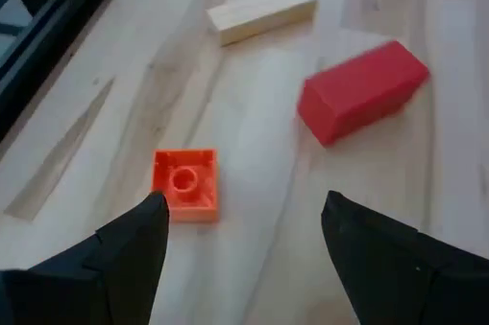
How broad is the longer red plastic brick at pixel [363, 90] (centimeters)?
3.9
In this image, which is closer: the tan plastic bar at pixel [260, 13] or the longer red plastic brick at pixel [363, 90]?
longer red plastic brick
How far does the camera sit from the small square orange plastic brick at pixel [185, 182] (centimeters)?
15.7
